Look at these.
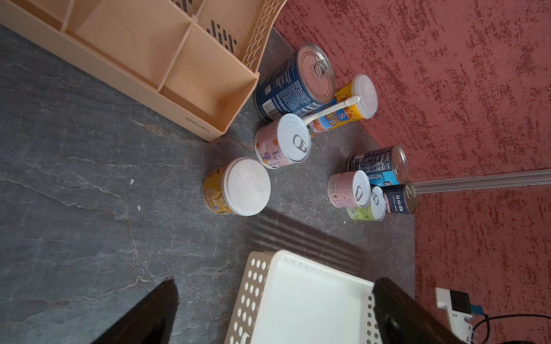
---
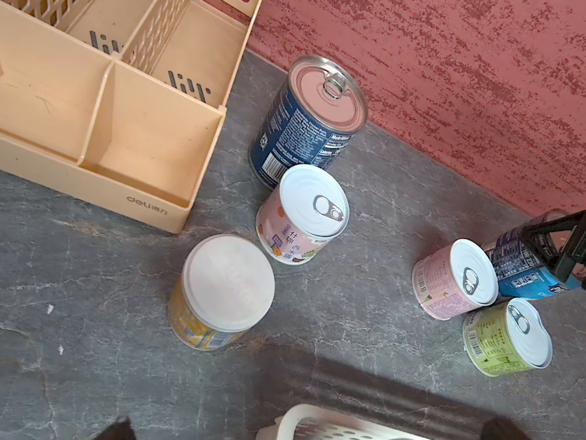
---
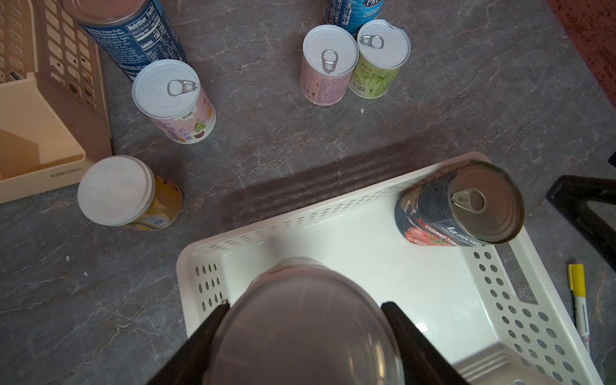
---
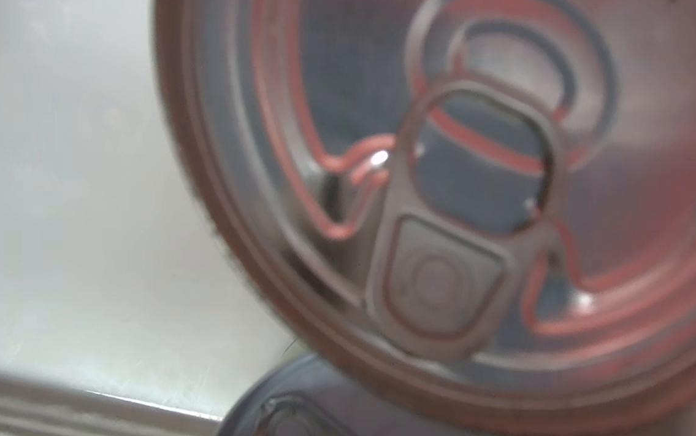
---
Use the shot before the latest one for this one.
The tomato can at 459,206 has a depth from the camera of 7.8 inches.
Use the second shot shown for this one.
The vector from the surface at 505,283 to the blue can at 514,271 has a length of 0.8 inches.
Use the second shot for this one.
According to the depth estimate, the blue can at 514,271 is 15.7 inches from the camera.
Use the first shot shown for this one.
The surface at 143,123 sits 9.8 inches from the camera.
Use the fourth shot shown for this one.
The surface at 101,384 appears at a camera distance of 5.8 inches.
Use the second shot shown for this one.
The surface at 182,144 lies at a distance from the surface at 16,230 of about 5.4 inches.
